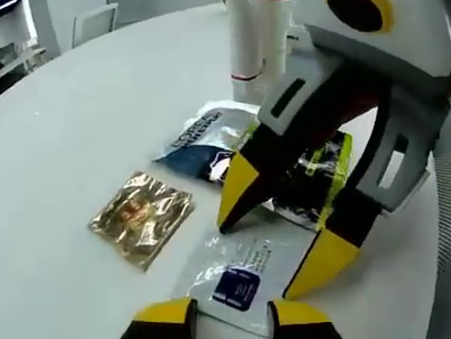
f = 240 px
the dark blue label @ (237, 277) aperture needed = 22mm
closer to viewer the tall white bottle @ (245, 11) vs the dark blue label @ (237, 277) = the dark blue label
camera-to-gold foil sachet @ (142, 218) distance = 168mm
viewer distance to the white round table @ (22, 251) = 151mm
